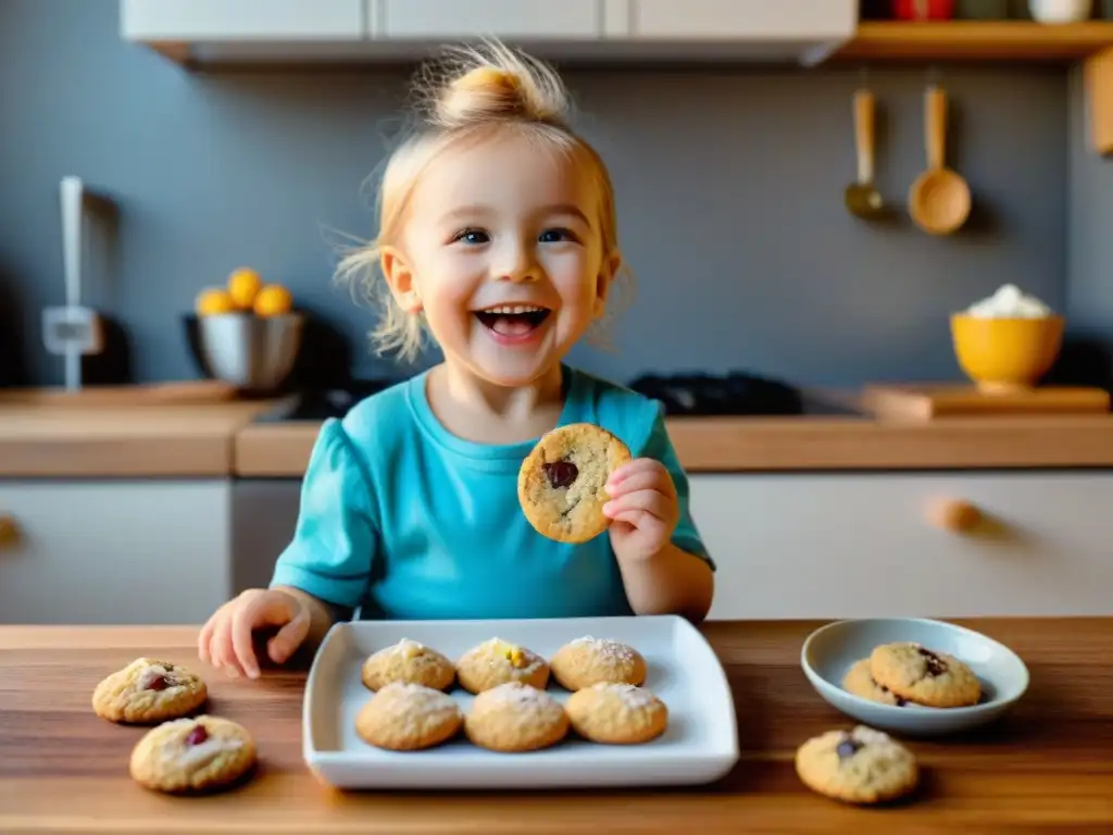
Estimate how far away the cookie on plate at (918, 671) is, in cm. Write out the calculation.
Opposite edges: (870, 656), (981, 697)
Actual size ≈ 7.6 cm
Size in the image = √((981 - 870)² + (697 - 656)²) = 118 px
Focal length ≈ 1120 px
Distance = focal length · actual size / size in the image = 1120 · 7.6 / 118 = 72.1 cm
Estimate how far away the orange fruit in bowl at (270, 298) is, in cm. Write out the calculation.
Opposite edges: (253, 302), (292, 301)
Actual size ≈ 7.7 cm
Size in the image = √((292 - 253)² + (302 - 301)²) = 39 px
Distance = focal length · actual size / size in the image = 1120 · 7.7 / 39 = 221.1 cm
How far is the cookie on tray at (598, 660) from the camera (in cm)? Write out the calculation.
Opposite edges: (549, 667), (645, 661)
Actual size ≈ 6.6 cm
Size in the image = √((645 - 549)² + (667 - 661)²) = 96 px
Distance = focal length · actual size / size in the image = 1120 · 6.6 / 96 = 77.0 cm
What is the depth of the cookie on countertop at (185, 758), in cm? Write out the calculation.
Opposite edges: (129, 765), (255, 744)
Actual size ≈ 7.1 cm
Size in the image = √((255 - 129)² + (765 - 744)²) = 128 px
Distance = focal length · actual size / size in the image = 1120 · 7.1 / 128 = 62.1 cm
